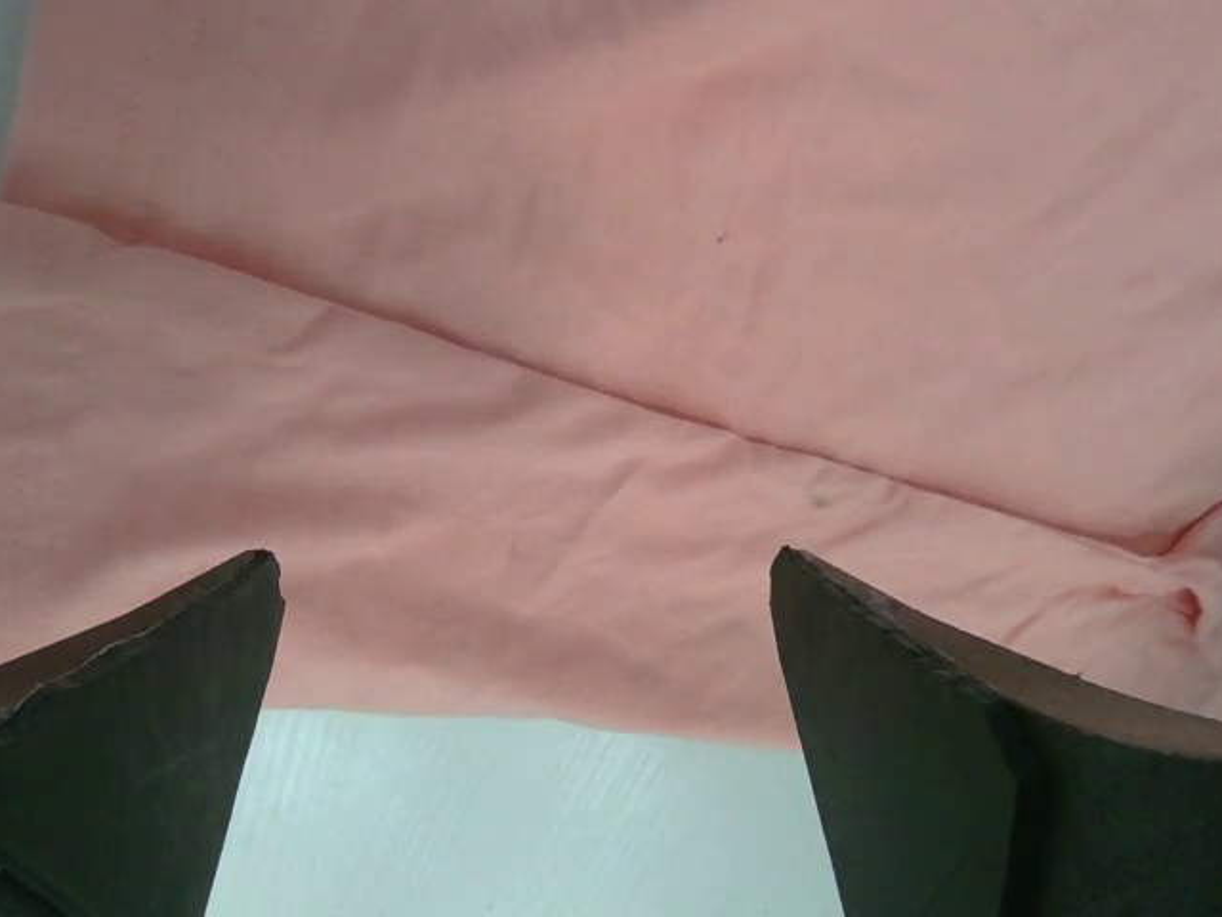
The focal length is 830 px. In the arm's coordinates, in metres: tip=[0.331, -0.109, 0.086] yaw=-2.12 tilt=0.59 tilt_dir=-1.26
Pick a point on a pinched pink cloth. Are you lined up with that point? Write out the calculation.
Pinched pink cloth: at (518, 304)
Spot straight below the gripper: (429, 436)
Error right in the image ≈ 0.024 m
Error up in the image ≈ 0.030 m
Image right, in the arm's axes = (cos(yaw), sin(yaw)) = (cos(-2.12), sin(-2.12)) = (-0.522, -0.853)
Image up, in the arm's axes = (-sin(yaw), cos(yaw)) = (0.853, -0.522)
Move = error right × image right + error up × image up = 0.024 × (-0.522, -0.853) + 0.030 × (0.853, -0.522) = (0.013, -0.036) m
Goal = tip + move = (0.331, -0.109) + (0.013, -0.036) = (0.344, -0.145) m
Distance to move = √(0.013² + (-0.036)²) = 0.038 m
Lined up (within 0.02 m)? 0.038 ≥ 0.02, so no
